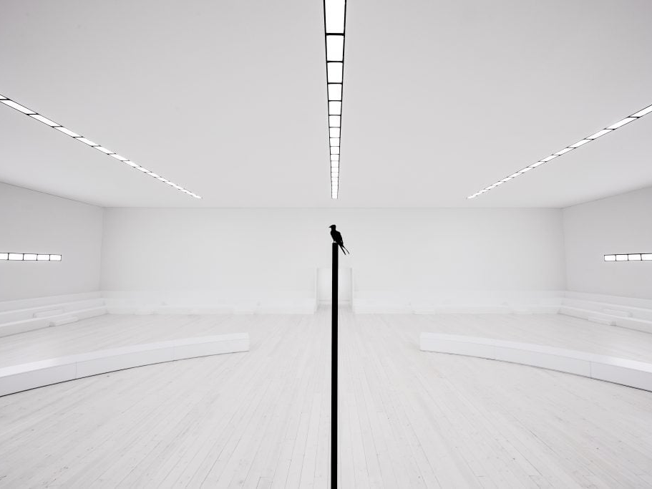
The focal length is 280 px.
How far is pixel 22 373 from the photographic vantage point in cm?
492

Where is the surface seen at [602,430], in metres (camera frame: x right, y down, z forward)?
(3.55, 2.38, 3.48)

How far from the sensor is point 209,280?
543 inches

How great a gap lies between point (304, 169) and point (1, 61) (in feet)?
18.1

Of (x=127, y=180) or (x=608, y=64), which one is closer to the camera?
(x=608, y=64)

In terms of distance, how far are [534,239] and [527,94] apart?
11635 mm

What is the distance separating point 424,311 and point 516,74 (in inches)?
397

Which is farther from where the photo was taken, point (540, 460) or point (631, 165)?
point (631, 165)

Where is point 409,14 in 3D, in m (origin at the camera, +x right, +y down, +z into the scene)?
(0.90, -2.46, 3.00)

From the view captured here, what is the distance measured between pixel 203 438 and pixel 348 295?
11.9 m

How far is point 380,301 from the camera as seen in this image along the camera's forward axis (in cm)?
1314

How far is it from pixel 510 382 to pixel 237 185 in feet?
30.2

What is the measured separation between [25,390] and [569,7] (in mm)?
9241

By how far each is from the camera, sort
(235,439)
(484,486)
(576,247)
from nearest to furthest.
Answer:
1. (484,486)
2. (235,439)
3. (576,247)

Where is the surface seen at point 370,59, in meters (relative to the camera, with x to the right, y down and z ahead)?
(0.59, -2.43, 3.69)

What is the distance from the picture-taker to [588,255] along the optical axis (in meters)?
12.0

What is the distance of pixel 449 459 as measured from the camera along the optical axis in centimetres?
298

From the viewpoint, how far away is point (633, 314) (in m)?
9.57

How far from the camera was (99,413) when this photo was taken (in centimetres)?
414

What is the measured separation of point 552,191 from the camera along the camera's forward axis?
1033 cm

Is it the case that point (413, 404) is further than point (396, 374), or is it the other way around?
point (396, 374)

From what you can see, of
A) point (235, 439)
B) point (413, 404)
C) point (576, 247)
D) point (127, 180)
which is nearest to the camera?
point (235, 439)

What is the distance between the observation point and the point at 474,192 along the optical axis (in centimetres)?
1049
